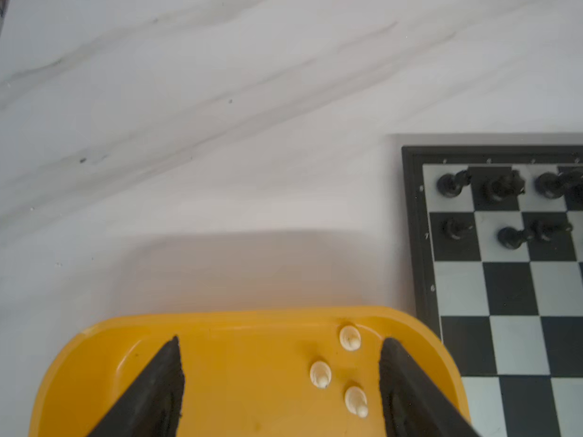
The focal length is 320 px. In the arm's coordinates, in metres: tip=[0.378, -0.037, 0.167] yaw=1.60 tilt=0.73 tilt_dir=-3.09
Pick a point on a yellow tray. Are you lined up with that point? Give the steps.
Yellow tray: pixel (69, 392)
Where the gripper would land if it went straight down: (283, 304)
Error right in the picture ≈ -0.133 m
Error up in the picture ≈ -0.043 m
Picture right, in the arm's axes = (cos(yaw), sin(yaw)) = (cos(1.60), sin(1.60)) = (-0.029, 1.000)
Picture up, in the arm's axes = (-sin(yaw), cos(yaw)) = (-1.000, -0.029)
Move = error right × picture right + error up × picture up = -0.133 × (-0.029, 1.000) + (-0.043) × (-1.000, -0.029) = (0.047, -0.132) m
Target = tip + move = (0.378, -0.037) + (0.047, -0.132) = (0.425, -0.169) m
Length of the move = √(0.047² + (-0.132)²) = 0.140 m
Lined up (within 0.02 m)? 0.140 ≥ 0.02, so no
